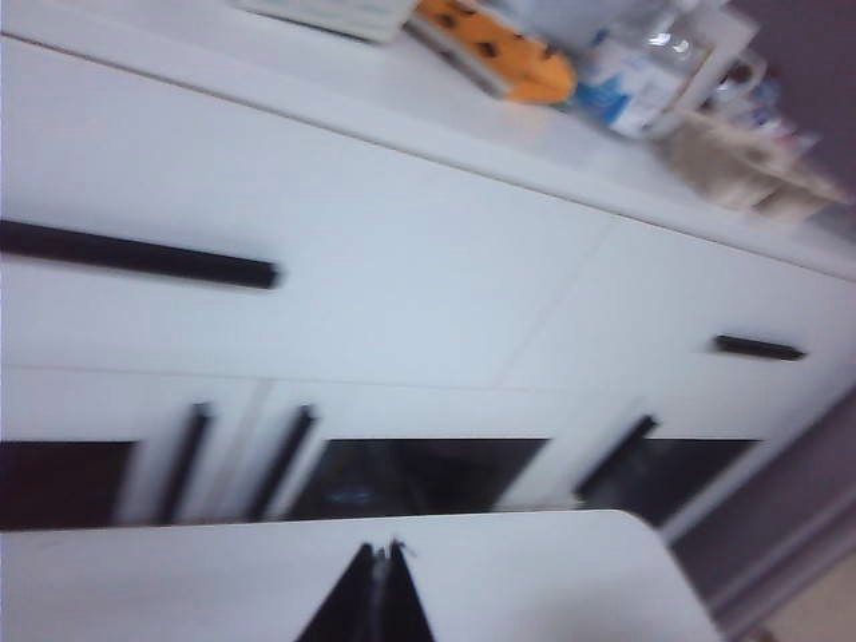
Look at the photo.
The fingertips would draw level with the black handle at pixel (24, 240) after a forward move of 20.6 centimeters.
I need to move sideways to line up with the black handle at pixel (24, 240), and the move is 19.0 centimeters left.
